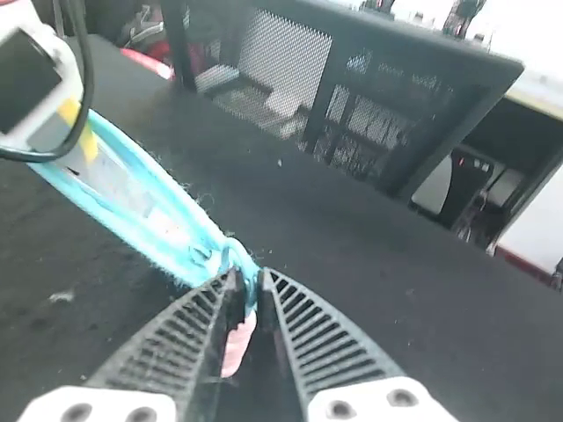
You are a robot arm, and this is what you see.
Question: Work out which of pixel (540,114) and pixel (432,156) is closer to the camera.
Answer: Pixel (432,156).

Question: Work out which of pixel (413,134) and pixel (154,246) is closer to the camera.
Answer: Pixel (154,246).

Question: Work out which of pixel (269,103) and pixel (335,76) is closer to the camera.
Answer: Pixel (335,76).

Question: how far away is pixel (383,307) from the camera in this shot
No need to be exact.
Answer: Approx. 369 millimetres.

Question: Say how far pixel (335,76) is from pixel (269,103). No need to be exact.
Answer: Approx. 118 millimetres.

